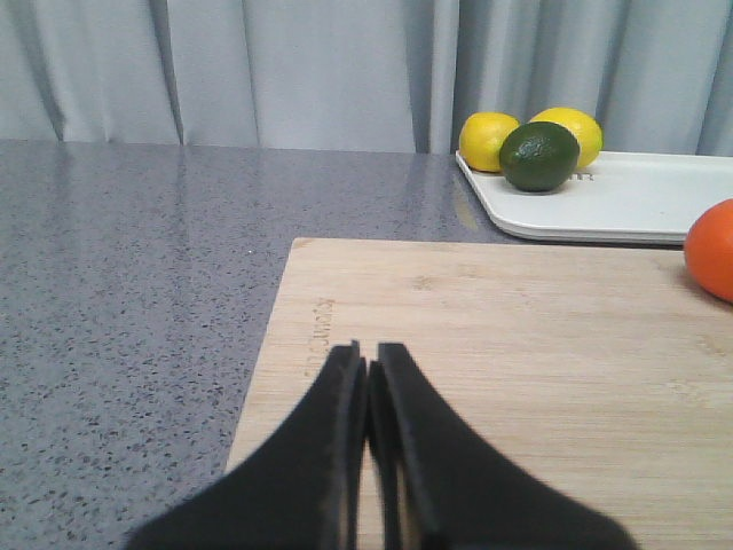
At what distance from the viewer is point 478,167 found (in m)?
0.60

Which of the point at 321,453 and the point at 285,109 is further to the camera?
the point at 285,109

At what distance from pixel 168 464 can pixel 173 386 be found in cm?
4.8

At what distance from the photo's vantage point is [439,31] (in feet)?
2.10

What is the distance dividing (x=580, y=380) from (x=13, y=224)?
41.0 cm

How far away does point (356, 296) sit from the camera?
0.30 m

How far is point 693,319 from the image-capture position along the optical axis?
0.965ft

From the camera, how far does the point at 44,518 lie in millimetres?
185

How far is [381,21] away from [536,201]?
275 millimetres

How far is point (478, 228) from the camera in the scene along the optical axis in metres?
0.45

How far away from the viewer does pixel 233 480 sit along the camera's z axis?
2.70 inches

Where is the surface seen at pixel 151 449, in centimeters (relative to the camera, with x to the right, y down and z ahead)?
(-8.2, 7.6, 21.5)

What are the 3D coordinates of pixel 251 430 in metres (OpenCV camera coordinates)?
(-0.042, 0.065, 0.204)

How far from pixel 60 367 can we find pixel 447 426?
23.7 cm

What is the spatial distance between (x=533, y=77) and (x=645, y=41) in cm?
13.1

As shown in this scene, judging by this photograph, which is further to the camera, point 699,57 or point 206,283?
point 699,57

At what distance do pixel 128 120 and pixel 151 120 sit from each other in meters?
0.03

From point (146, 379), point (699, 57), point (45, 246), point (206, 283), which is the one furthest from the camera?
point (699, 57)

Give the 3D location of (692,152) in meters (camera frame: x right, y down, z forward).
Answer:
(0.405, -0.120, 0.706)

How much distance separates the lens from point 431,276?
32.8 cm

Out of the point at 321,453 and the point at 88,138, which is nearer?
the point at 321,453

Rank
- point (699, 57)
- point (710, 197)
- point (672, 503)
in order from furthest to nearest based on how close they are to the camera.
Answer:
point (699, 57), point (710, 197), point (672, 503)

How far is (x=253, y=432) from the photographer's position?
0.665 feet
